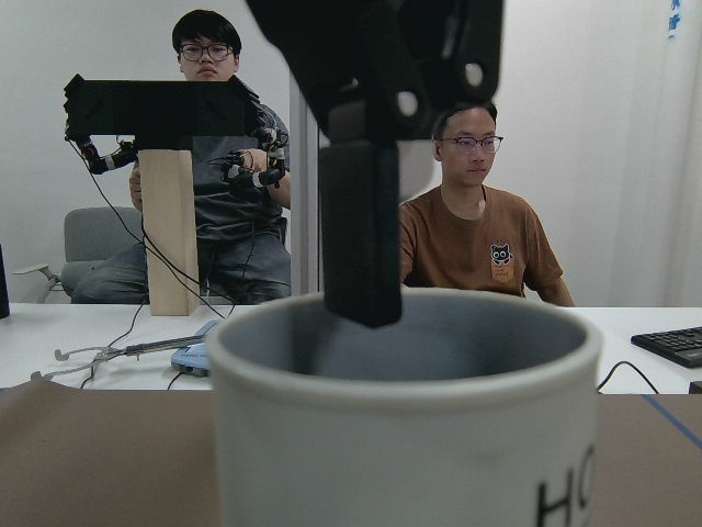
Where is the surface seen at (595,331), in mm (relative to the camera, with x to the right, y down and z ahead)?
(54, 15, 113)

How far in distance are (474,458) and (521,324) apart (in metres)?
0.07

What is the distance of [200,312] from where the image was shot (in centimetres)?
126.0

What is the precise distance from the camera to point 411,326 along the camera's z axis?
150mm

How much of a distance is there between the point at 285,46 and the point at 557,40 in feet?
8.62

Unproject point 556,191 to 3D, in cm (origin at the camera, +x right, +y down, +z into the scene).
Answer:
(101.1, -34.8, 251.2)

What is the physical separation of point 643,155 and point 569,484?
8.744 ft

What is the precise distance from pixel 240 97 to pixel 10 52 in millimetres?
1822

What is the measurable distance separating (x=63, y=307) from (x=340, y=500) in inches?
55.68

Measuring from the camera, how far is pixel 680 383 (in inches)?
34.95

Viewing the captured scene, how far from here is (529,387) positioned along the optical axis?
0.08m

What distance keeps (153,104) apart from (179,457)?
0.89 meters

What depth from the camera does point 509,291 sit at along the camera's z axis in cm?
150.5

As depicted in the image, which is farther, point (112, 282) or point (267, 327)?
point (112, 282)

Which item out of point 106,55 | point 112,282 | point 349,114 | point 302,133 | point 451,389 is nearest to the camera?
point 451,389

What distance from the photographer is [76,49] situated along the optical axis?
2.29 m

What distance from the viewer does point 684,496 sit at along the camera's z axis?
0.44 metres

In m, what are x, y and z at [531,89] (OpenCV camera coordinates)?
(0.848, -0.817, 2.404)

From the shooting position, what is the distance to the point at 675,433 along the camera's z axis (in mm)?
542

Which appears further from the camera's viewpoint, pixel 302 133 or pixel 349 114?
pixel 302 133

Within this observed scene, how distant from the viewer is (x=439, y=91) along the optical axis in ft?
0.42

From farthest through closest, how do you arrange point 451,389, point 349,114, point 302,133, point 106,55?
1. point 106,55
2. point 302,133
3. point 349,114
4. point 451,389

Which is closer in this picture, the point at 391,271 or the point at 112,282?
the point at 391,271
